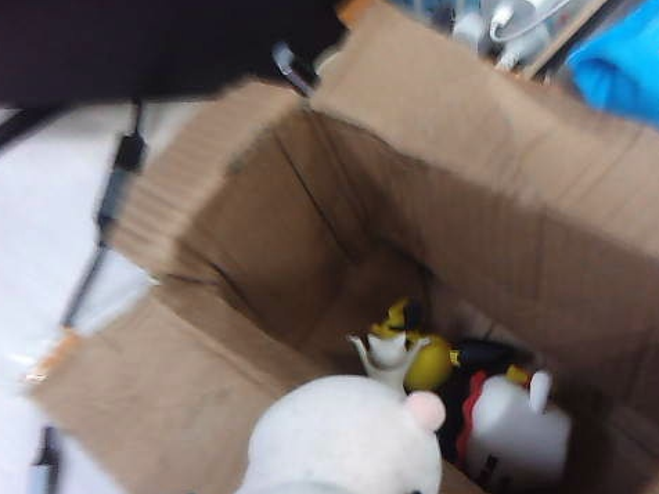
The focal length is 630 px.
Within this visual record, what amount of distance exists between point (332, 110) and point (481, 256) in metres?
0.090

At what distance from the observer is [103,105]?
0.535m

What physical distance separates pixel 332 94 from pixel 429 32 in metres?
0.050

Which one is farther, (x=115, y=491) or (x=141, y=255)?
(x=115, y=491)

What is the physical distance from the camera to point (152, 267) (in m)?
0.260

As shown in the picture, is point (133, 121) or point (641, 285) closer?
point (641, 285)

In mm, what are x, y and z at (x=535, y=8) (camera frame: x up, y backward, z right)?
(158, -417, 137)

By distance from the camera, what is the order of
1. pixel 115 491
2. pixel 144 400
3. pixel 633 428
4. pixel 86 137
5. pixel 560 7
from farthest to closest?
1. pixel 86 137
2. pixel 560 7
3. pixel 115 491
4. pixel 633 428
5. pixel 144 400

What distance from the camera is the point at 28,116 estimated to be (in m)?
0.526

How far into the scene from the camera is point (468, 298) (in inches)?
12.52

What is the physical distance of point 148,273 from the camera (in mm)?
261

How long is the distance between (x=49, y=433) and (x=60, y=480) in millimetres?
28

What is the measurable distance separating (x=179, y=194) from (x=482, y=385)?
16.3cm

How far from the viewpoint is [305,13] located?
1.237 ft

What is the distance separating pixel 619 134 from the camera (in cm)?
22.5

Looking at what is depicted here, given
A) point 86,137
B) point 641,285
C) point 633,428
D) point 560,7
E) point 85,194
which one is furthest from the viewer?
point 86,137

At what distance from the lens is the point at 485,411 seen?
279mm

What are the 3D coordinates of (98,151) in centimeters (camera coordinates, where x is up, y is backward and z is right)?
(7.3, -50.1, -17.7)

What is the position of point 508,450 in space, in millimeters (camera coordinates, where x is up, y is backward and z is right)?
(-90, -273, 79)

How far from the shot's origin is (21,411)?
1.211ft

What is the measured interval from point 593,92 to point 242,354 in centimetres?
18.9

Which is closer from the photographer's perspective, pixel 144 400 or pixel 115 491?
pixel 144 400

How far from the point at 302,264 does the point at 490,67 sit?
13.6cm
